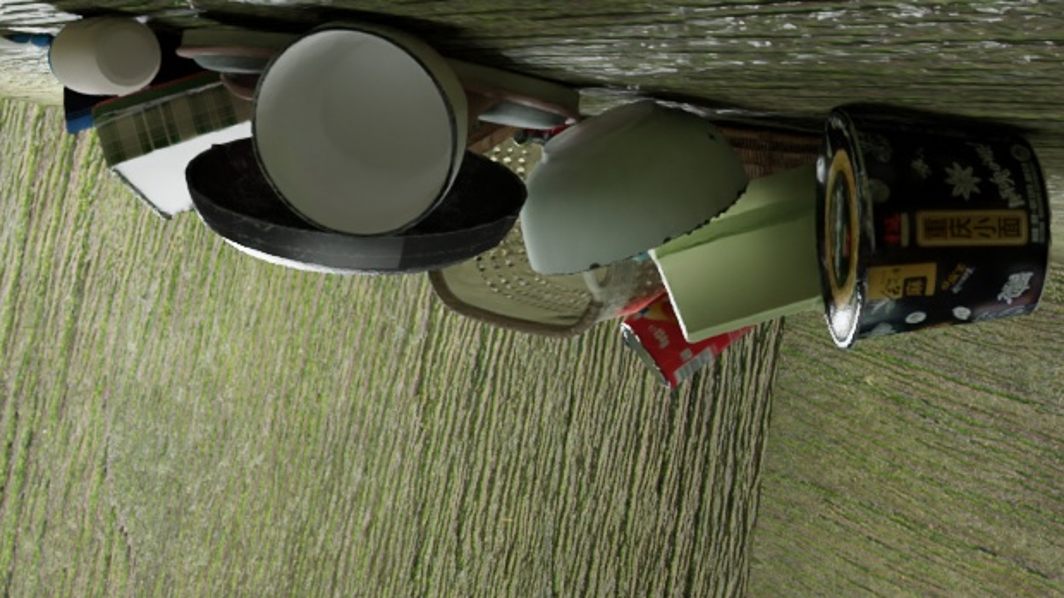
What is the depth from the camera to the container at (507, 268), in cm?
136.6
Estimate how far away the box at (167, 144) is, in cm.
111.5
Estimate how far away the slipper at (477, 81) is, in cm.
98.6
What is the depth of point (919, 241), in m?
0.854
